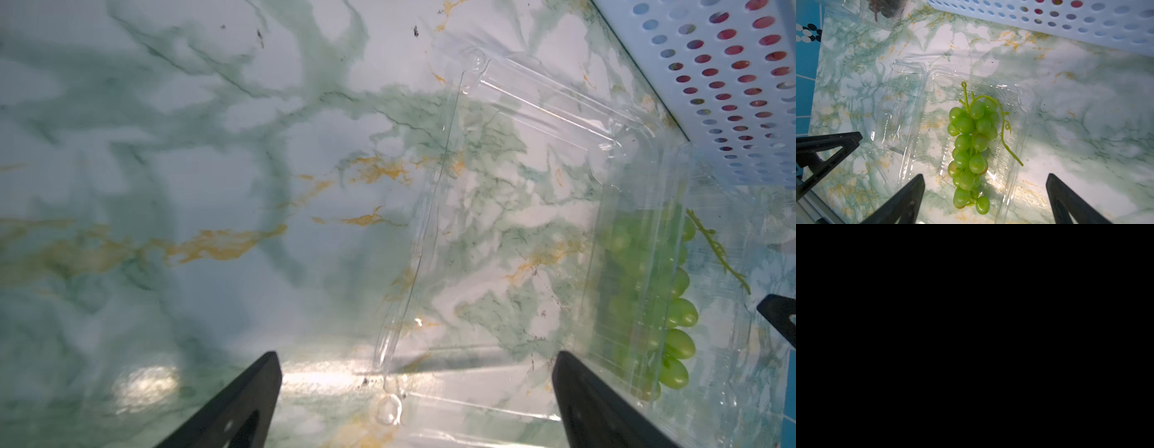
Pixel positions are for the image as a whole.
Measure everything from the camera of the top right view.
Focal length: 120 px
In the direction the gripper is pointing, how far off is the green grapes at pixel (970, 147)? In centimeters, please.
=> 5.3 centimeters
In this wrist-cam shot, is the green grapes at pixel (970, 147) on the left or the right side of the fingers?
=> left
